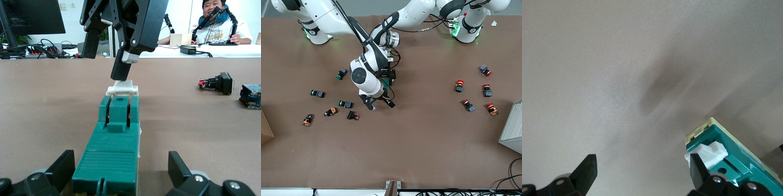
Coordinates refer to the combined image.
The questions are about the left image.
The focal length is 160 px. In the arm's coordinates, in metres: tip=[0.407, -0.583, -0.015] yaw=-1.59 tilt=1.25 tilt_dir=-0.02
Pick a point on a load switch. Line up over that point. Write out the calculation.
Load switch: pixel (116, 151)
Where the gripper would land: (121, 159)
Gap right in the image: about -0.001 m
Gap up in the image: about -0.028 m (measured in the arm's xy plane; from this camera angle, the point appears above the landing spot)
Image right, in the arm's axes = (cos(yaw), sin(yaw)) = (cos(-1.59), sin(-1.59)) = (-0.019, -1.000)
Image up, in the arm's axes = (-sin(yaw), cos(yaw)) = (1.000, -0.019)
Move = gap right * image right + gap up * image up = -0.001 * (-0.019, -1.000) + (-0.028) * (1.000, -0.019) = (-0.028, 0.002) m
Goal = tip + move = (0.407, -0.583) + (-0.028, 0.002) = (0.379, -0.581) m
Distance to move = sqrt((-0.028)^2 + 0.002^2) = 0.028 m
Lined up already (within 0.02 m)? 0.028 >= 0.02, so no
